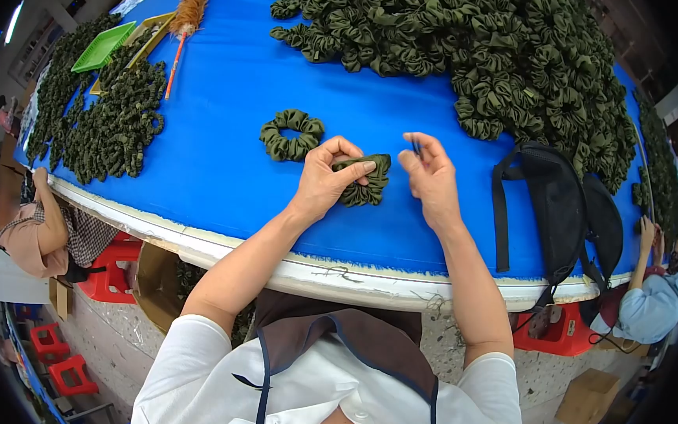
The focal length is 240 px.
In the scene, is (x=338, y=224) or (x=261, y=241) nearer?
(x=261, y=241)

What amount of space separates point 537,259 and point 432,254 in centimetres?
23.3

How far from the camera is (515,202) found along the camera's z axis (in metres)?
0.361

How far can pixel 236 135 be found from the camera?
0.418 m

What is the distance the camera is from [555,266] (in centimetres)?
29.0

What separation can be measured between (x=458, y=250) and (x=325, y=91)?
0.364 m

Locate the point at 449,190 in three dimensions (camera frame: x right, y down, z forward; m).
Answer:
(0.142, -0.026, 0.288)

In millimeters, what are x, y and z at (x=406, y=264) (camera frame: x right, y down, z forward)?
(104, 82, 355)

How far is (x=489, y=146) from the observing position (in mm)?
378

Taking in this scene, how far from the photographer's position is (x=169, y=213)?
38.8cm

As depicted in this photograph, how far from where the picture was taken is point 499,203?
358 mm

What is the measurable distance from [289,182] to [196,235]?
196 millimetres

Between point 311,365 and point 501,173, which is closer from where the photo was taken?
point 311,365

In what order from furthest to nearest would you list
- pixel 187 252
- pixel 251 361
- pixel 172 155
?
pixel 172 155 → pixel 187 252 → pixel 251 361

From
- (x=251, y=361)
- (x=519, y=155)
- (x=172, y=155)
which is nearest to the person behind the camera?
(x=251, y=361)

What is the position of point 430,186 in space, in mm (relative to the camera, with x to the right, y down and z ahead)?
(113, -31, 285)

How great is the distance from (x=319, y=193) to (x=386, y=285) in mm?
174

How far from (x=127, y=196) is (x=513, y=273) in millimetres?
817

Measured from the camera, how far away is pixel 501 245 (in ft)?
1.148

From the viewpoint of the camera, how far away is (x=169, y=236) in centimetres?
37.8

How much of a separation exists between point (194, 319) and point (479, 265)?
391mm

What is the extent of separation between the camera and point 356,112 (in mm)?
414
